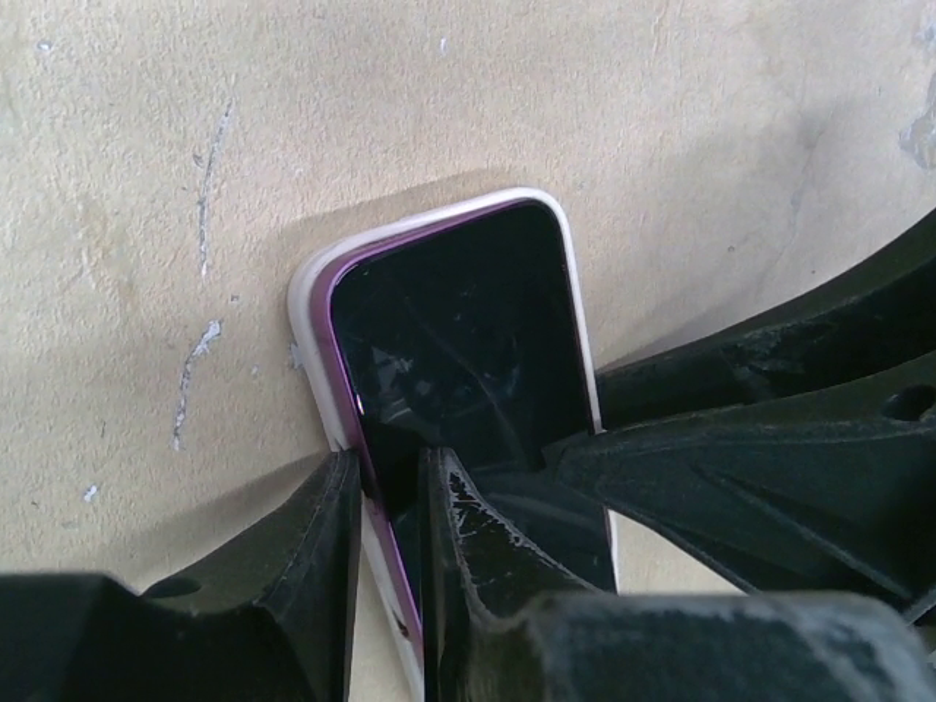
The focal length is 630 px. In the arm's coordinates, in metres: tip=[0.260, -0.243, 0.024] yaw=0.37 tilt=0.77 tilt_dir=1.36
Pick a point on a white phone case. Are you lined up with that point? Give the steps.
White phone case: at (302, 291)
Spot straight below the gripper: (393, 462)
Error right in the image ≈ -0.018 m
Error up in the image ≈ 0.040 m
Image right, in the arm's axes = (cos(yaw), sin(yaw)) = (cos(0.37), sin(0.37)) = (0.932, 0.362)
Image up, in the arm's axes = (-sin(yaw), cos(yaw)) = (-0.362, 0.932)
Move = error right × image right + error up × image up = -0.018 × (0.932, 0.362) + 0.040 × (-0.362, 0.932) = (-0.031, 0.031) m
Target = tip + move = (0.260, -0.243) + (-0.031, 0.031) = (0.229, -0.212) m
Length of the move = √((-0.031)² + 0.031²) = 0.044 m
Lined up (within 0.02 m)? 0.044 ≥ 0.02, so no
